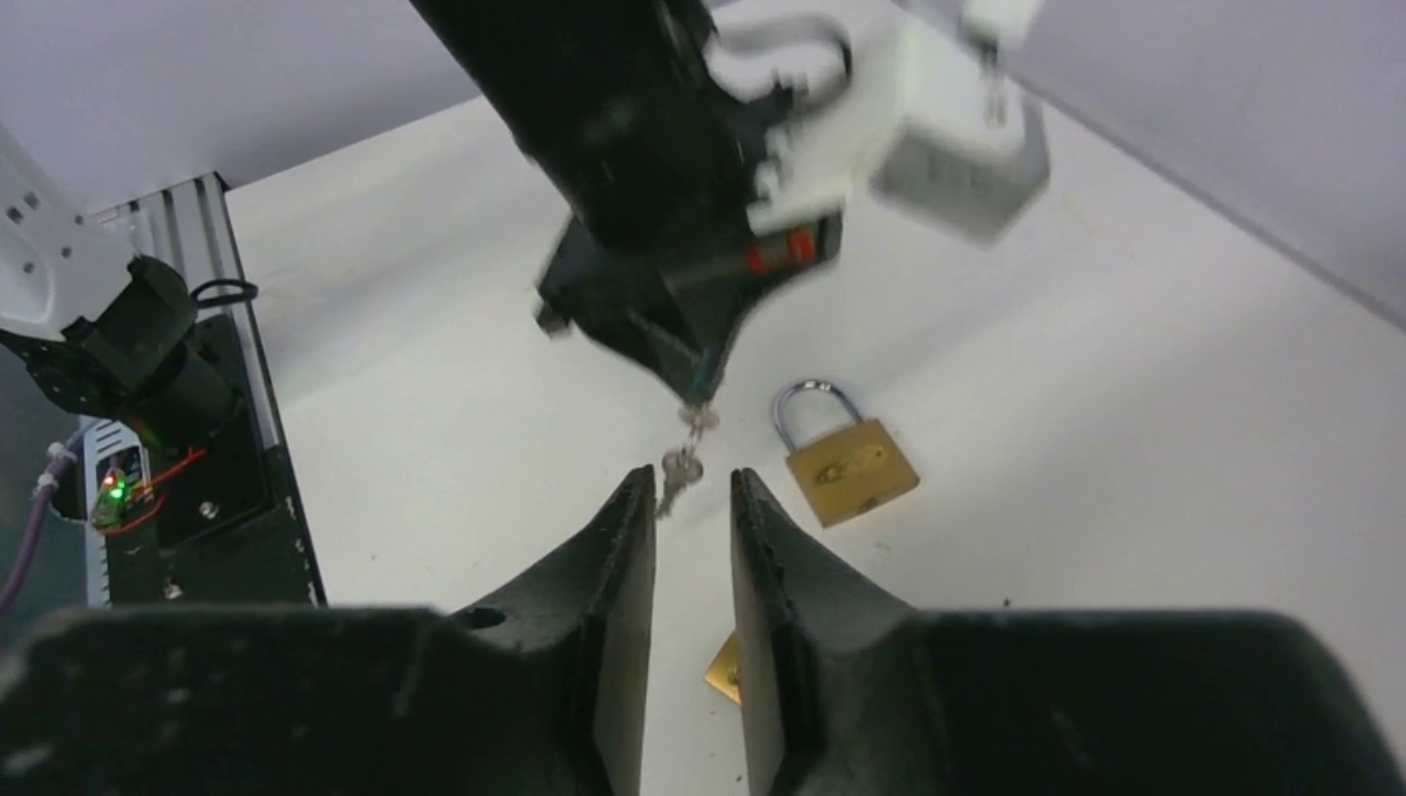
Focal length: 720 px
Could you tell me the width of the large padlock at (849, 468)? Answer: 0.066 meters
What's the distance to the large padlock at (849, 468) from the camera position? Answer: 0.441 meters
